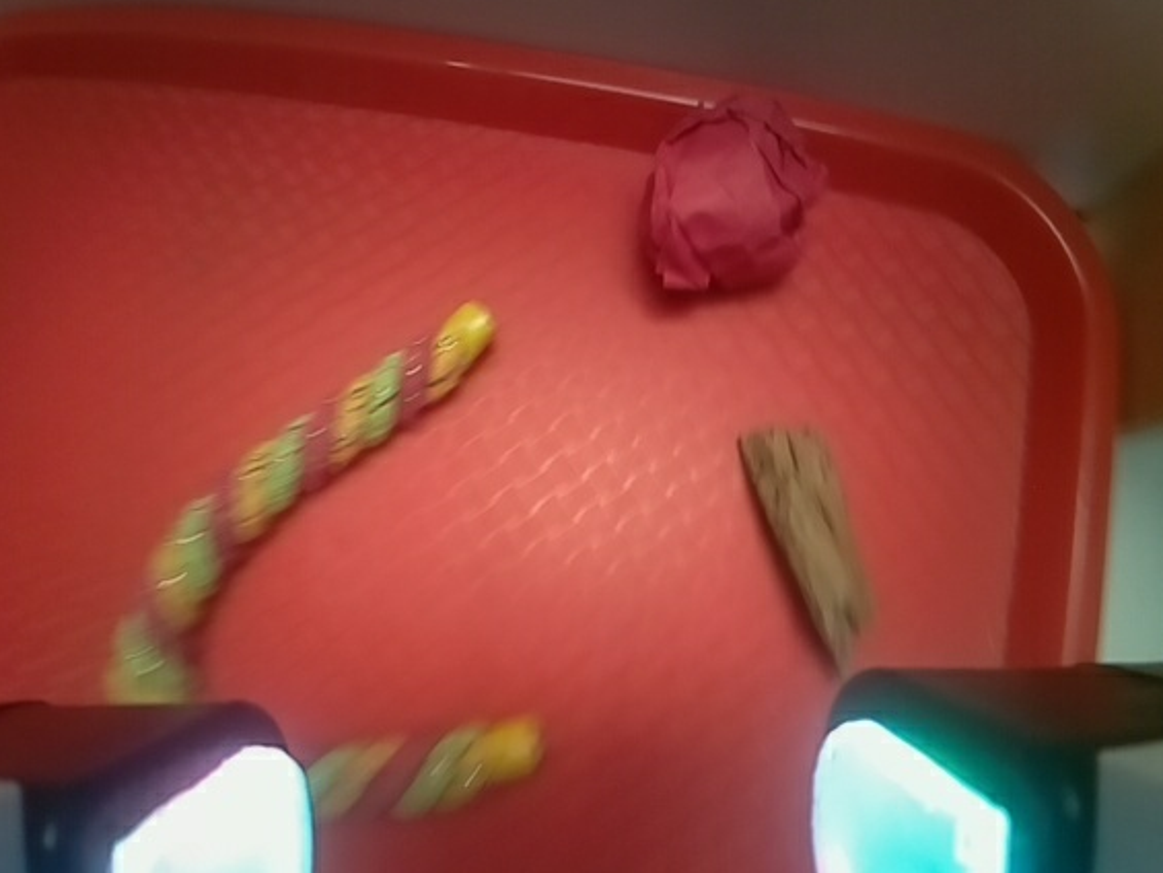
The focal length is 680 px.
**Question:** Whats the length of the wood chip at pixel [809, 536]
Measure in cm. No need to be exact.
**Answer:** 6 cm, roughly.

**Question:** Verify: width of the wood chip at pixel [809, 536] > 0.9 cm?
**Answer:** Yes

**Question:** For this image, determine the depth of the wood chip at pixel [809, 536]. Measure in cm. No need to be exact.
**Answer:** The wood chip at pixel [809, 536] sits about 18 cm away.

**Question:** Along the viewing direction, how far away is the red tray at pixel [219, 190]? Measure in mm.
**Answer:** The red tray at pixel [219, 190] sits about 203 mm away.

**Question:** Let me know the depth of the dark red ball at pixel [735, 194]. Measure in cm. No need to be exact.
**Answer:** Depth: 17 cm.

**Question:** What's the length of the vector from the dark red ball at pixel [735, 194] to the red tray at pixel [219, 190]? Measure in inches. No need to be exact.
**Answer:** Just about 6 in.

